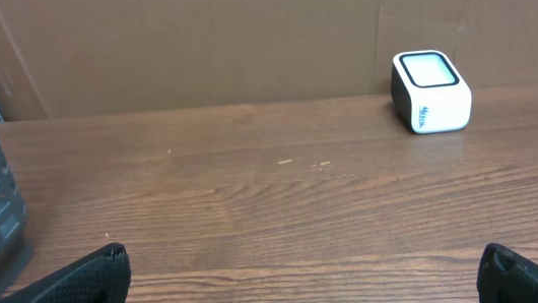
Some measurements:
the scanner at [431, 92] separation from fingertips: 43 cm
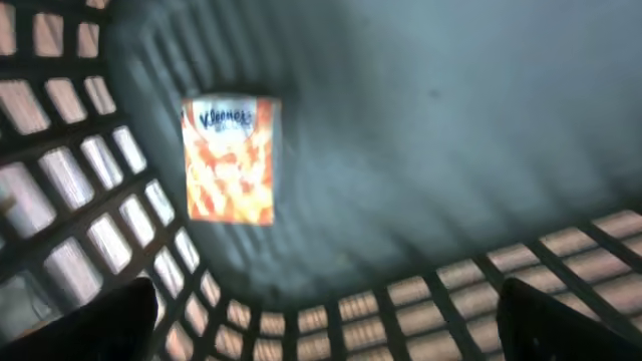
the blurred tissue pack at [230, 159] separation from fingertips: 12 cm
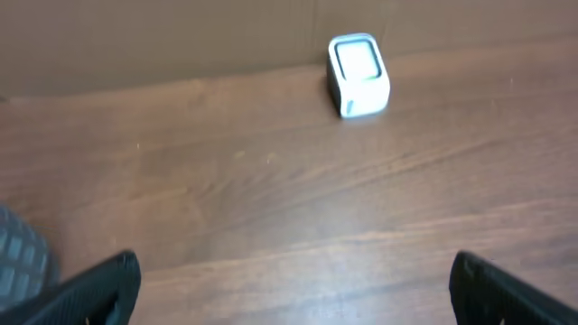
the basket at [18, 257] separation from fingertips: 36 cm
